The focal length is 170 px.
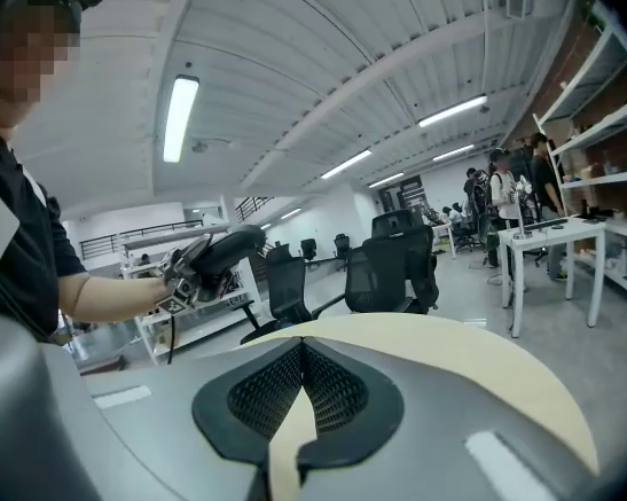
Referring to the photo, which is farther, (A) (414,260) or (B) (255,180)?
(B) (255,180)

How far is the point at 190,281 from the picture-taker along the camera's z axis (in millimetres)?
289

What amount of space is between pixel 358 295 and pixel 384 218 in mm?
595

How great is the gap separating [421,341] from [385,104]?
325.7 cm

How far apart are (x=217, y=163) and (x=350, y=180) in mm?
3789

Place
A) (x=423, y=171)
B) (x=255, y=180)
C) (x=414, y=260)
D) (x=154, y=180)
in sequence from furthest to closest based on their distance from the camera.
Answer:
(x=423, y=171) > (x=255, y=180) > (x=154, y=180) > (x=414, y=260)

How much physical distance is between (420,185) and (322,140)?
4203 mm

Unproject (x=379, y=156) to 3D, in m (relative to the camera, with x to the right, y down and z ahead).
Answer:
(1.786, -2.499, 4.163)

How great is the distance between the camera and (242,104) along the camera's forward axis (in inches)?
63.91

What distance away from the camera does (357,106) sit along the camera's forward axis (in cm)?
216.2

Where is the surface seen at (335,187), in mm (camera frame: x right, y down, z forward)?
(696, -1984, 5259)

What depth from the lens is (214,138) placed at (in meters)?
2.000

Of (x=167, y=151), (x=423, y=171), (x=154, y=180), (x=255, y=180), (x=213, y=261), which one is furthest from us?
(x=423, y=171)

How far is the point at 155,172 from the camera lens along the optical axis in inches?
80.11

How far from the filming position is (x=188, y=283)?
0.931 feet

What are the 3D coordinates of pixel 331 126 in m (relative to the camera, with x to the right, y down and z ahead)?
(0.332, -2.098, 2.578)

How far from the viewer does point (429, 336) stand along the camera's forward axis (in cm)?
43.8

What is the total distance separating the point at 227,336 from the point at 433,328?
2890 millimetres

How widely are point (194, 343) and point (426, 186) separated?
758.3 centimetres

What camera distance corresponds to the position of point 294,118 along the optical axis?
2.176 meters

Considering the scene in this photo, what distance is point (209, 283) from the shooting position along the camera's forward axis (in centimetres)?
31.7

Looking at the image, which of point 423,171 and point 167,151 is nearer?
point 167,151

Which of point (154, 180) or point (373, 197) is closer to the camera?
point (154, 180)
